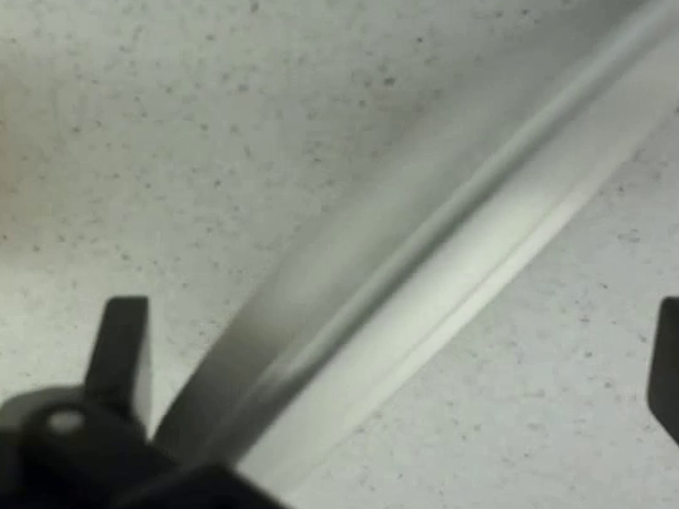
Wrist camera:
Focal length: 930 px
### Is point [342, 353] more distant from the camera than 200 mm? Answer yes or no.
no

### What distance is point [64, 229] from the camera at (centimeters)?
It's about 27 cm away.

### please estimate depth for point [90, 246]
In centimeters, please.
The depth is 27 cm.

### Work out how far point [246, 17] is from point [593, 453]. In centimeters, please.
Close to 22 cm.

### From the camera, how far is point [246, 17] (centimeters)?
About 22 cm from the camera.

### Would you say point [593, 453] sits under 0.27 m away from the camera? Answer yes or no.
no

